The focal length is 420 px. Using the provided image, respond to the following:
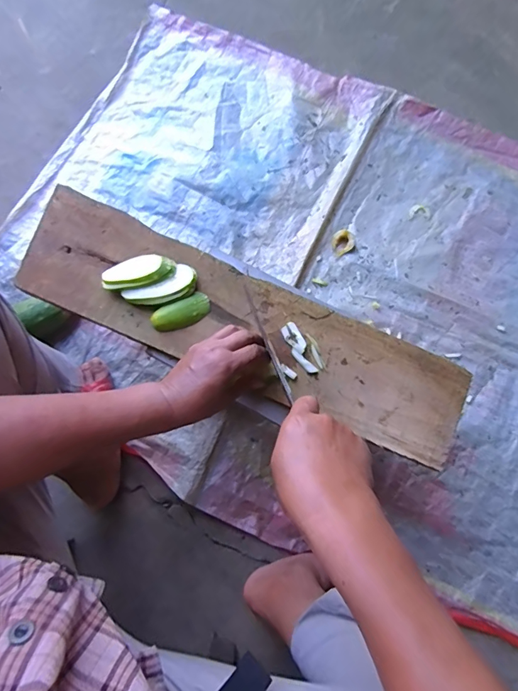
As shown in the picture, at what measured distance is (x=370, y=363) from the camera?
537 mm

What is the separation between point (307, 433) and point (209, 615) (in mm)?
497

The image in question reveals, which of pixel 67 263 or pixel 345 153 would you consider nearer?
pixel 67 263

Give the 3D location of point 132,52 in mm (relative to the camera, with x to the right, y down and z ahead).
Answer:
(-279, -648, 924)

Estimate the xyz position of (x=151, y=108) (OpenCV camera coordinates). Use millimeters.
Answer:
(-231, -509, 898)

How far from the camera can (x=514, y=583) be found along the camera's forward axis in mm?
659

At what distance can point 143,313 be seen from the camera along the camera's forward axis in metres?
0.554

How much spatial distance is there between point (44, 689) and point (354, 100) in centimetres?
101.9

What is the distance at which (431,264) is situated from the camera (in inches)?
31.43

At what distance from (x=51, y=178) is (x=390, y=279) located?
700 millimetres

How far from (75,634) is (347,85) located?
102.2 centimetres

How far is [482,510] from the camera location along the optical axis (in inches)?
27.14

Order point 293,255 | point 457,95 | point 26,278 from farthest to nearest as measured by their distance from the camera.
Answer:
point 457,95, point 293,255, point 26,278

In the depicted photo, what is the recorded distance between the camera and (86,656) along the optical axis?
0.824 ft

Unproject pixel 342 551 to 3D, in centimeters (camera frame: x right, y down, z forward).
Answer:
(5.6, 13.6, 27.6)

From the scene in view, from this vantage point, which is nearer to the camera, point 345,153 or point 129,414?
point 129,414

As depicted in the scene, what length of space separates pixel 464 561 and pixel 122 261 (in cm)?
69.8

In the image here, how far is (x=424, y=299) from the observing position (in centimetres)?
77.7

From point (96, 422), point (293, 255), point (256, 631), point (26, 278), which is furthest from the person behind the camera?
point (293, 255)

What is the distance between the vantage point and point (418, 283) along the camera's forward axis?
78.3 centimetres

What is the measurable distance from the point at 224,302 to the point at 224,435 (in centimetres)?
25.9

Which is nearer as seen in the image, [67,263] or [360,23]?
[67,263]

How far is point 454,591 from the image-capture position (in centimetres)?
65.7
